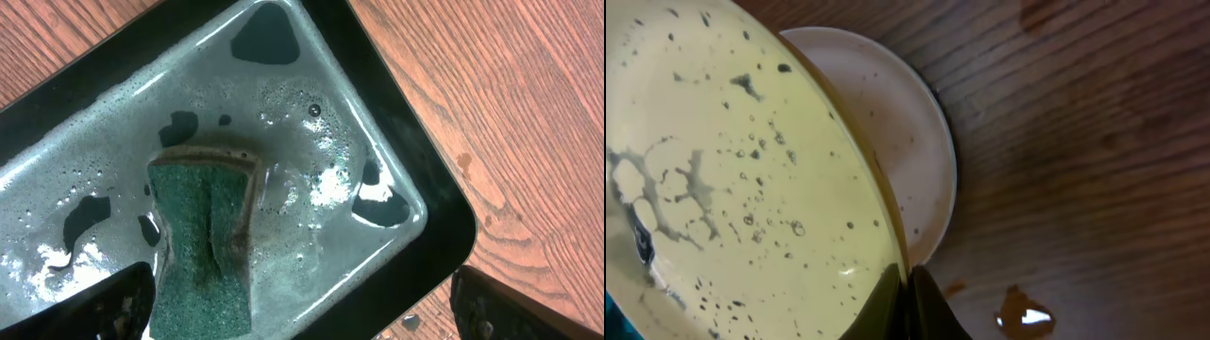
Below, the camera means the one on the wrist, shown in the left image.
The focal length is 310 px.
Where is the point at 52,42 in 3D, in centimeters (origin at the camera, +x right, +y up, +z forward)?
(-12.5, 6.4, 15.2)

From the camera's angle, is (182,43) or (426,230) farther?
(426,230)

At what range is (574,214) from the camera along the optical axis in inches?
8.98

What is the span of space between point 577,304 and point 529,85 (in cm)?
17.8

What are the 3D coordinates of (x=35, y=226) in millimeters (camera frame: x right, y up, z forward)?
(-138, -28, 156)

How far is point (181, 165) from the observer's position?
0.465ft

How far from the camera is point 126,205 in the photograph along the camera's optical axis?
16.3 cm

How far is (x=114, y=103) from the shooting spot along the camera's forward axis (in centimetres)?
15.5

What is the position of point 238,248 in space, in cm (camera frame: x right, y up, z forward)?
(-3.3, -3.9, 15.7)

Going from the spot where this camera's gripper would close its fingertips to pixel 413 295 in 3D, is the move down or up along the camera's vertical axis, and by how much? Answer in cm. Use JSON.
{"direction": "down", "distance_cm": 3.3}

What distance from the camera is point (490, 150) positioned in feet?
0.68

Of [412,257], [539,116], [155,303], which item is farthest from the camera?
[539,116]

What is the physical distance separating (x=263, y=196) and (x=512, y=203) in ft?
0.58

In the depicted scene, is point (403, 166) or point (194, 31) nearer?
point (194, 31)

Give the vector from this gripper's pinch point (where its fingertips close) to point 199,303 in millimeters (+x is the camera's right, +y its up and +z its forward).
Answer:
(-48, -29, 50)

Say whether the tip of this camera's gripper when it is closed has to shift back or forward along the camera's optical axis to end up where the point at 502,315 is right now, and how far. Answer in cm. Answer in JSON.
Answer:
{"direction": "back", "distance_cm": 2.3}

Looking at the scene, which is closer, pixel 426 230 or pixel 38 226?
pixel 38 226

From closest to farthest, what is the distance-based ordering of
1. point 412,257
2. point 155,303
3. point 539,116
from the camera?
1. point 155,303
2. point 412,257
3. point 539,116

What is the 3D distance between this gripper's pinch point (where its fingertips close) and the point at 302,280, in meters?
0.10

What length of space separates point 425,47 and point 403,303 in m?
0.15

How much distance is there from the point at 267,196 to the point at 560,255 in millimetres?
228

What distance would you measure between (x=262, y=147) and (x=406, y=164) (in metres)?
0.09

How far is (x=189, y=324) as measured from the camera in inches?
5.78

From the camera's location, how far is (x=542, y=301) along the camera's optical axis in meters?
0.23

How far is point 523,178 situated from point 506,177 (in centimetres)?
1.5

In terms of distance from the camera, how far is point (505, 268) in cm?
22.2

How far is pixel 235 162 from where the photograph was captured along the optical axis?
15.7cm
